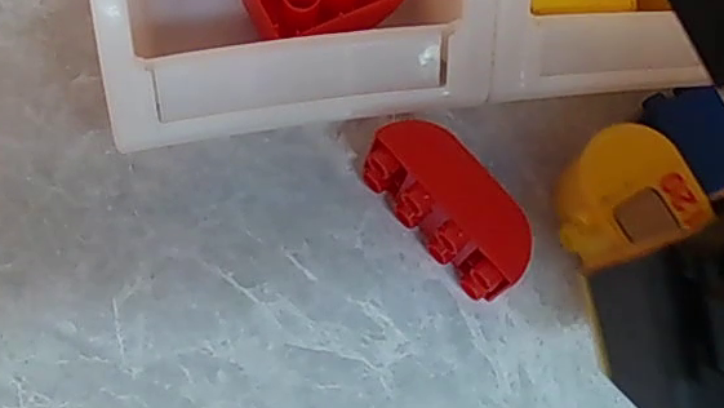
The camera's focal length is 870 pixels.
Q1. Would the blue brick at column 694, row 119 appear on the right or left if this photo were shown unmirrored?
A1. Right.

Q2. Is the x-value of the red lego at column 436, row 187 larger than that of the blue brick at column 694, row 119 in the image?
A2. No.

